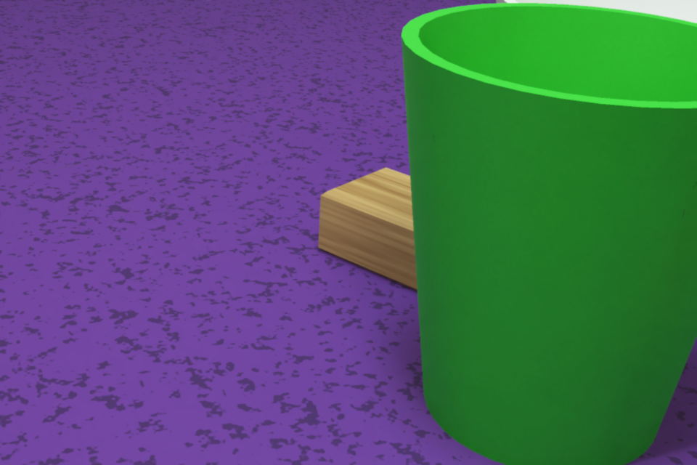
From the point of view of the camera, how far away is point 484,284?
17.5cm

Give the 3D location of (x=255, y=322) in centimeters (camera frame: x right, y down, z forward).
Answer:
(-2.2, 2.1, 23.5)

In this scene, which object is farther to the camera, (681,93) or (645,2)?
(645,2)

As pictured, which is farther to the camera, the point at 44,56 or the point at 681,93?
the point at 44,56

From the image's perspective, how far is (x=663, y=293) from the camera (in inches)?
6.69

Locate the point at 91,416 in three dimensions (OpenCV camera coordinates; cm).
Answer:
(-5.1, 3.6, 19.9)

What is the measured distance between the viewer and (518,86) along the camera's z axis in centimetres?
15.5

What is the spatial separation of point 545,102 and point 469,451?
7.6 centimetres

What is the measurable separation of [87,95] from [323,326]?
186 millimetres

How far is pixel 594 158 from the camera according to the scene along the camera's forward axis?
0.507 feet

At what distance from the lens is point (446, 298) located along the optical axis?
0.18 m

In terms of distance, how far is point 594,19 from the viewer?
0.686ft

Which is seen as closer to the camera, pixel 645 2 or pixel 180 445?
pixel 180 445

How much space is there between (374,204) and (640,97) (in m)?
0.07

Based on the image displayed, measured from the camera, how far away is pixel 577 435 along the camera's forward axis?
0.608 ft

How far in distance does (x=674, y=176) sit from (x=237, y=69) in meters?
0.29

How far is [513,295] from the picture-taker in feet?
0.56
